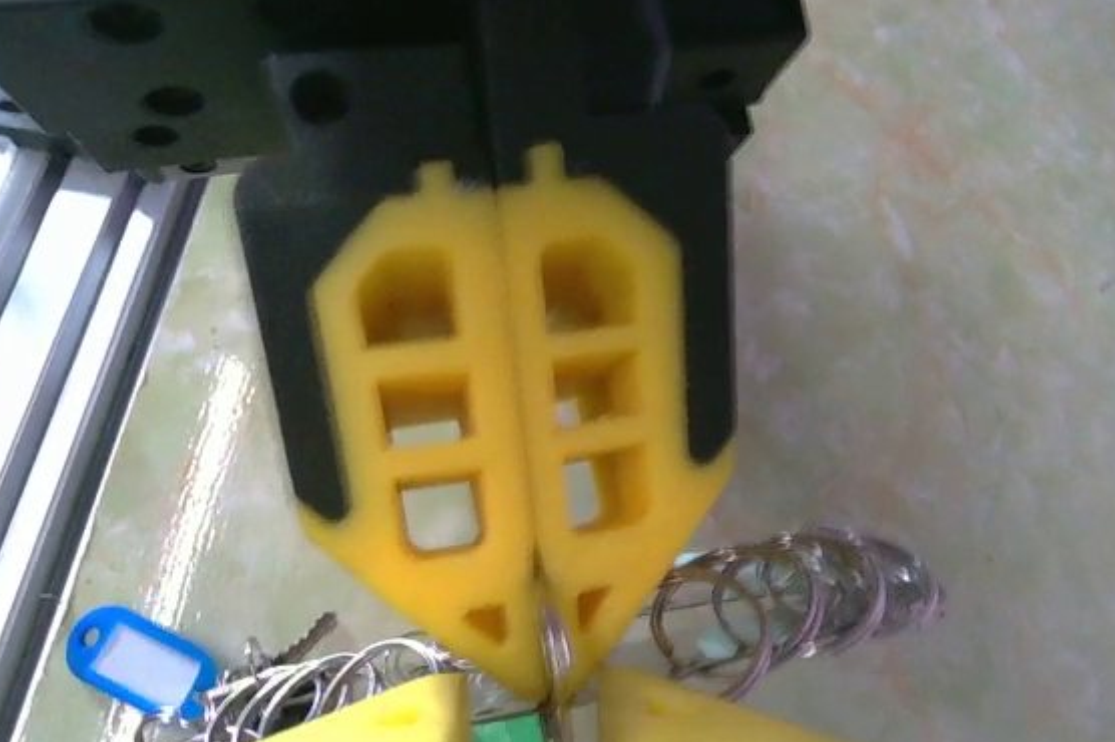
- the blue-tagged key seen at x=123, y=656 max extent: 4 cm.
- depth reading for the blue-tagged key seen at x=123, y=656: 23 cm.
